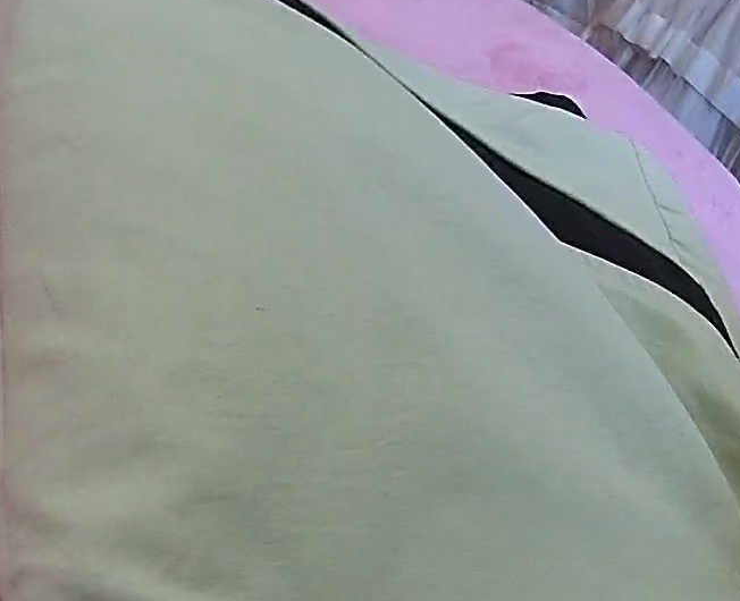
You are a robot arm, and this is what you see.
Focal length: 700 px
How much farther from the viewer is pixel (439, 62) than pixel (123, 221)? I need it in inches. Round it. Return JSON. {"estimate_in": 13}
So how far away from us is pixel (25, 47) in this picture? I need it in inches. Round it. Return JSON. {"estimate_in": 7}
distance camera pixel (383, 408)
I need it in inches. Round it. Return JSON. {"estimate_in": 5}
Estimate the distance from the camera to pixel (156, 103). I need it in inches. Round it. Return JSON. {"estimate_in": 6}
Which is farther out, pixel (255, 498) or pixel (504, 535)? Return JSON. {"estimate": "pixel (504, 535)"}
